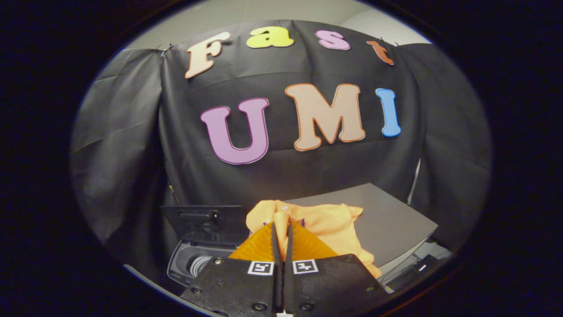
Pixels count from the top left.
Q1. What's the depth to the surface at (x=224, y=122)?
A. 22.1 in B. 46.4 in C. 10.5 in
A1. A.

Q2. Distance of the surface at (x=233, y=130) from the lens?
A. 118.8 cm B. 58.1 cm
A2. B.

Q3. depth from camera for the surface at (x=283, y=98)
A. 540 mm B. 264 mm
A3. A.

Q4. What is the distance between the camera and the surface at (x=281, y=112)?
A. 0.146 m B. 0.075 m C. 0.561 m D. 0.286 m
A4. C.

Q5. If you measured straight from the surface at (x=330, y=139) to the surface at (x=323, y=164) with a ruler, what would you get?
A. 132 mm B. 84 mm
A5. A.

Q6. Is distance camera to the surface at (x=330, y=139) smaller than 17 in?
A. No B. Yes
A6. A.

